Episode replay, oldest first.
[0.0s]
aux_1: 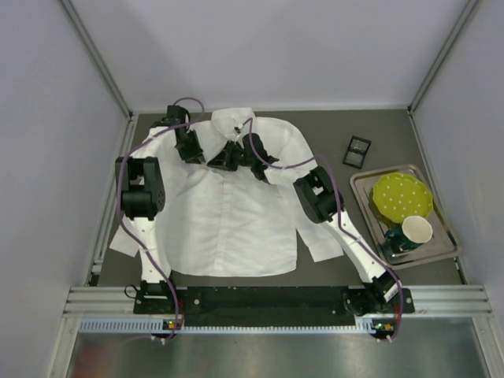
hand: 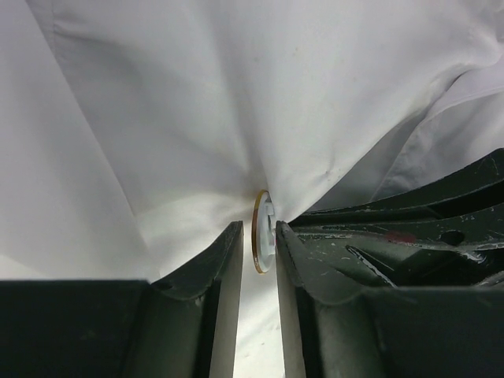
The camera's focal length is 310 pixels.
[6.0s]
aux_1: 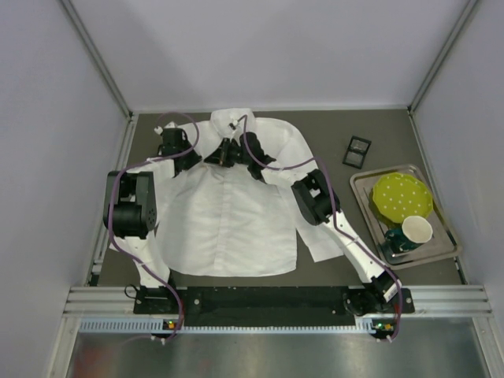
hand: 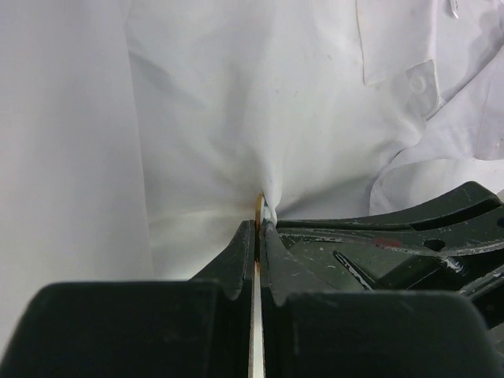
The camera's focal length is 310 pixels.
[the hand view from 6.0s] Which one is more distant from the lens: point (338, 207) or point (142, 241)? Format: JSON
{"answer": "point (338, 207)"}

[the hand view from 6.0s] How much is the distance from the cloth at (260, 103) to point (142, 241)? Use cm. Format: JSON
{"answer_cm": 9.4}

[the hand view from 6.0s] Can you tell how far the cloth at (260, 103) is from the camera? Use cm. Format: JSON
{"answer_cm": 16.7}

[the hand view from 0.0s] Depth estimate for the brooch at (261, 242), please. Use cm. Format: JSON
{"answer_cm": 15.5}

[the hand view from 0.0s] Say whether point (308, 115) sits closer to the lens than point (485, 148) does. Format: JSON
{"answer": true}

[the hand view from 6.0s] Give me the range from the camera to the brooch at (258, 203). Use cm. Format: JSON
{"answer_cm": 17.2}

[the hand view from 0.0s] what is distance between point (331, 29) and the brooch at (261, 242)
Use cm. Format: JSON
{"answer_cm": 10.2}

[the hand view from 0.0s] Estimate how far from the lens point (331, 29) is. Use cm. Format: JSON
{"answer_cm": 13.0}

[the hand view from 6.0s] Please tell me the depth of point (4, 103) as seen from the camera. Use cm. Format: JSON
{"answer_cm": 11.3}

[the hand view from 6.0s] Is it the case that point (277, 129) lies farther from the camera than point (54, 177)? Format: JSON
{"answer": true}

